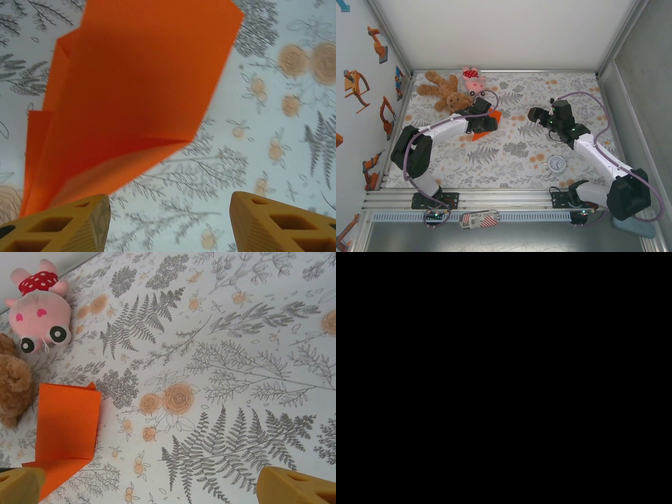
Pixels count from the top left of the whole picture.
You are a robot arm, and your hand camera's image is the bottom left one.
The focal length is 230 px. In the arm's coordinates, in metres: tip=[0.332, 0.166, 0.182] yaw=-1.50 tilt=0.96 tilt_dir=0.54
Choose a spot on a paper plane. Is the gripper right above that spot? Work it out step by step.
Paper plane: at (66, 424)
Where the gripper would land: (241, 479)
Gap right in the picture: about -0.214 m
Gap up in the picture: about 0.075 m
Picture right, in the arm's axes = (cos(yaw), sin(yaw)) = (cos(-1.50), sin(-1.50)) = (0.071, -0.997)
Picture up, in the arm's axes = (-sin(yaw), cos(yaw)) = (0.997, 0.071)
Move = gap right * picture right + gap up * picture up = -0.214 * (0.071, -0.997) + 0.075 * (0.997, 0.071) = (0.060, 0.219) m
Target = tip + move = (0.332, 0.166) + (0.060, 0.219) = (0.392, 0.385) m
Distance to move = sqrt(0.060^2 + 0.219^2) = 0.227 m
Lined up (within 0.02 m)? 0.227 >= 0.02, so no
